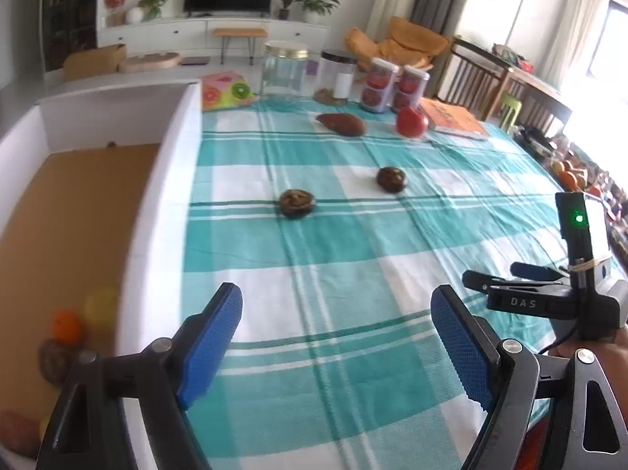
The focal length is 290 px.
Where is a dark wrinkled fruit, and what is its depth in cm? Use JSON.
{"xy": [390, 178], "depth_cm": 40.2}
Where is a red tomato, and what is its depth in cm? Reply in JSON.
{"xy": [411, 122], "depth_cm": 54.6}
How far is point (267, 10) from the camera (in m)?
2.193
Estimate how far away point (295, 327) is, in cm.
23.6
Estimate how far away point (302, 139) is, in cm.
46.4
